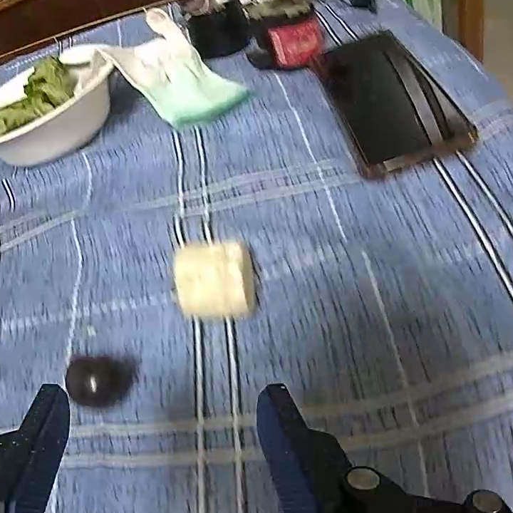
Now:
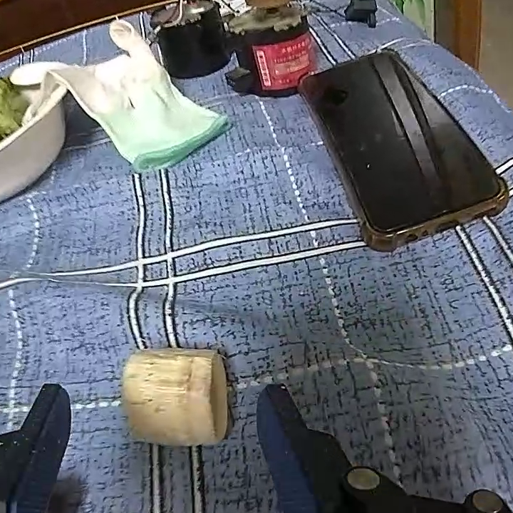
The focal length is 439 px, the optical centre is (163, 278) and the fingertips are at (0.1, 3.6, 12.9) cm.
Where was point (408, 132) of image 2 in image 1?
[400, 93]
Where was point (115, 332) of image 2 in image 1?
[163, 242]
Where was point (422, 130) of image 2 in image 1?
[410, 91]
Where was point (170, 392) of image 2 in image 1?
[211, 268]
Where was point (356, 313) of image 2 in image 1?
[354, 225]
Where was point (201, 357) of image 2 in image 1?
[235, 245]
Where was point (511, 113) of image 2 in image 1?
[488, 78]
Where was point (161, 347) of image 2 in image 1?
[202, 245]
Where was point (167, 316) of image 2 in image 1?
[205, 229]
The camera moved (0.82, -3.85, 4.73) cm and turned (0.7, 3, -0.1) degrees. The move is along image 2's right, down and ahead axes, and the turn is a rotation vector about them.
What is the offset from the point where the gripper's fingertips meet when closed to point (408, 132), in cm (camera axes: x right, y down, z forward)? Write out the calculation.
Match in image 1: (400, 93)
Lens distortion: too large to triangulate
Depth by eye ≈ 19.6 cm
Right of the camera ≈ 13.0 cm
Down from the camera ≈ -7.8 cm
From the fingertips = (right, down, depth) − fingertips = (13.0, -7.8, 19.6) − (0.1, 3.6, 12.9) = (12.9, -11.4, 6.7) cm
If I closed now, would that point be between the fingertips? no
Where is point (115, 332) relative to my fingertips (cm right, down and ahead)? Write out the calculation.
Match in image 1: (163, 242)
Lens distortion: small
With the camera's turn undone = (163, 242) rotated by (-0.7, -3, 0.1) degrees = (140, 247)
Shift in y = 247 − 332 = -85 px
Pixels from centre = 247 − 278 = -31 px
Depth = (focal length × move down − pixels from centre × move ahead) ÷ shift = (439 × (-3.85) − (-31) × 4.73) ÷ (-85) = (-1690.15 − (-146.63)) ÷ (-85) = -1543.52 ÷ (-85) = 18.2 cm
Right of the camera = (x − centre x) × depth ÷ focal length = (115 − 163) × 18.2 ÷ 439 = -2.0 cm
Down from the camera = (y − centre y) × depth ÷ focal length = (332 − 278) × 18.2 ÷ 439 = 2.2 cm
From the fingertips = (right, down, depth) − fingertips = (-2.0, 2.2, 18.2) − (0.1, 3.6, 12.9) = (-2.1, -1.4, 5.3) cm
If I closed now, would that point be between the fingertips? no
